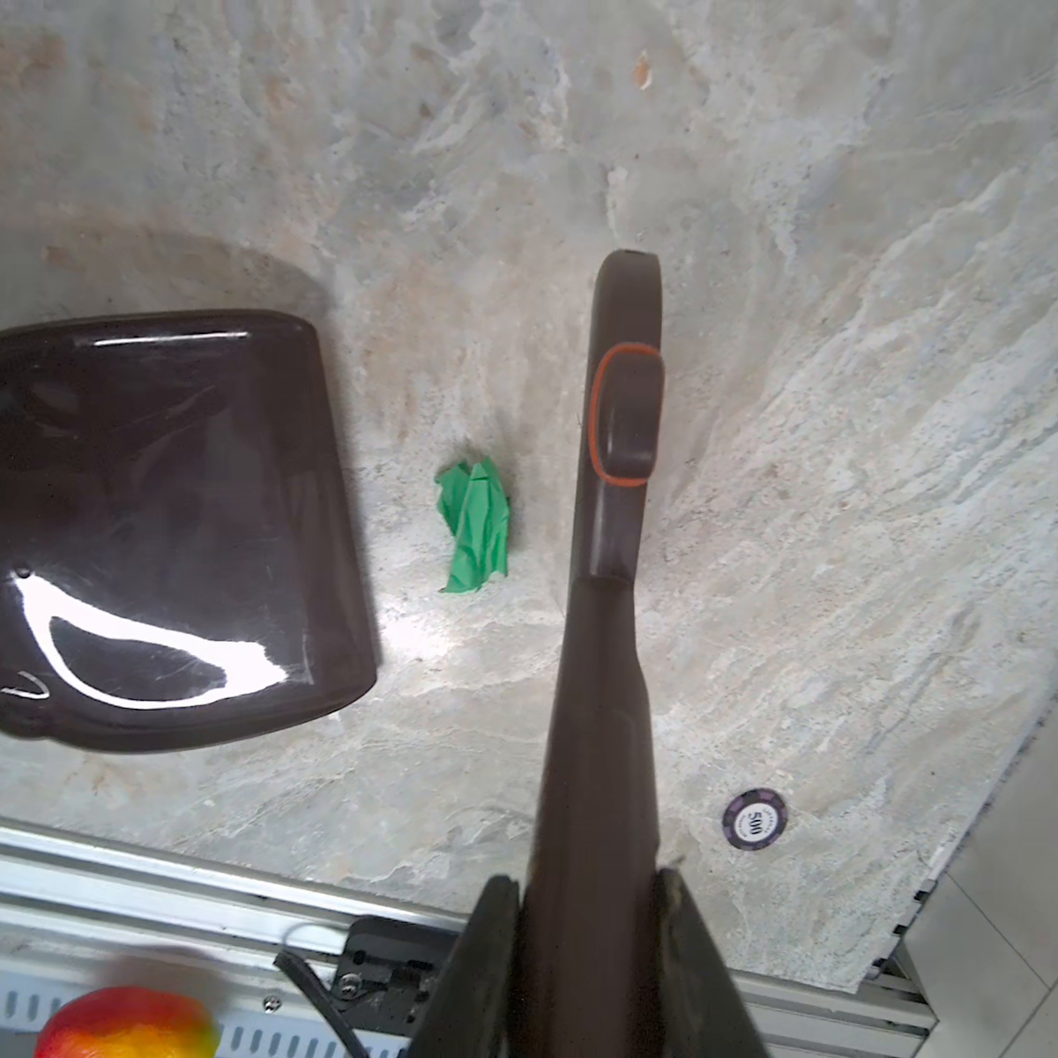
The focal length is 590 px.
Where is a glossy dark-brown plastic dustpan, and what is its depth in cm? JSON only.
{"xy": [137, 512], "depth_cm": 23.5}
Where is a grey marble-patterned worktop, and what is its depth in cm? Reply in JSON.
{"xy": [897, 367], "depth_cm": 28.5}
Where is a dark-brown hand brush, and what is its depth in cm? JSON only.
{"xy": [613, 477], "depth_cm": 13.6}
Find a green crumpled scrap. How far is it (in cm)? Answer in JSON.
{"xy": [476, 527], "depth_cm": 27.4}
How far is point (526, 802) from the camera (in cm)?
33.7
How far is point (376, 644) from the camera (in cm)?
29.8
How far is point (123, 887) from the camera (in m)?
0.321
